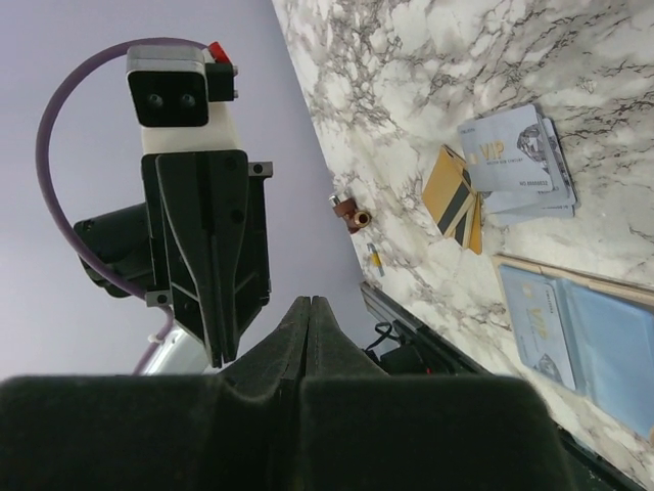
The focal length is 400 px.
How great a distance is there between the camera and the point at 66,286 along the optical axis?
0.77 m

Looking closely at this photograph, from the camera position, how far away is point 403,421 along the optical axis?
31 mm

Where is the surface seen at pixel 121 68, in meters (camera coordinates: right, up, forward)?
(-0.383, 0.329, 0.728)

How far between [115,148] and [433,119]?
0.64 m

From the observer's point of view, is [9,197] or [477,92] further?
[9,197]

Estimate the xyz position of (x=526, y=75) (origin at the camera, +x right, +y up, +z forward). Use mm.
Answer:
(118, 103, 237)

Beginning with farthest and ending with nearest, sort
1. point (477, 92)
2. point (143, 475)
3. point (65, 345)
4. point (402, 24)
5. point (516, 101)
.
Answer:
1. point (65, 345)
2. point (402, 24)
3. point (477, 92)
4. point (516, 101)
5. point (143, 475)

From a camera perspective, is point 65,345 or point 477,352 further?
point 65,345

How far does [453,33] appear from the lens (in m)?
0.29

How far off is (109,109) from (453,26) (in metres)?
0.68

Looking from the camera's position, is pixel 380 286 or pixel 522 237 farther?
pixel 380 286

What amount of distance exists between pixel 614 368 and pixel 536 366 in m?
0.08

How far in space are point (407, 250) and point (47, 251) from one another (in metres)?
0.67

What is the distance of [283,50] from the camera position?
78.4 centimetres

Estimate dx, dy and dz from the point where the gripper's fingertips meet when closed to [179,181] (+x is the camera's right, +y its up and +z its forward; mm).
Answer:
(-78, 57, 76)

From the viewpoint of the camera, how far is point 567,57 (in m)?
0.21

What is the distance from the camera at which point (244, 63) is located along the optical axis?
2.541 ft

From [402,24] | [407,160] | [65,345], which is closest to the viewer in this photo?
[402,24]

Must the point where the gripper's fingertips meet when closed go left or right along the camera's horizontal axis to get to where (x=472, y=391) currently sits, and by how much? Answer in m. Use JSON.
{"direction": "right", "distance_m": 0.018}

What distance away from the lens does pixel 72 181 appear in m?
0.74

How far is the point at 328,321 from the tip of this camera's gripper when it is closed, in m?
0.04

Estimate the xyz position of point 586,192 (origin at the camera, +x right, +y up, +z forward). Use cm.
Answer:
(14.8, 3.2, 22.9)

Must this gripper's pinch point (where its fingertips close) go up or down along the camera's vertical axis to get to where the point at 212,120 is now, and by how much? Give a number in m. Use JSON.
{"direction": "up", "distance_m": 0.098}

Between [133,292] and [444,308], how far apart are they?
354mm

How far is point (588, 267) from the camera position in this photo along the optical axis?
0.25 m

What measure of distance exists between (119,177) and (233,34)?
0.35 meters

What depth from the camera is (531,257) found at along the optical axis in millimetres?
298
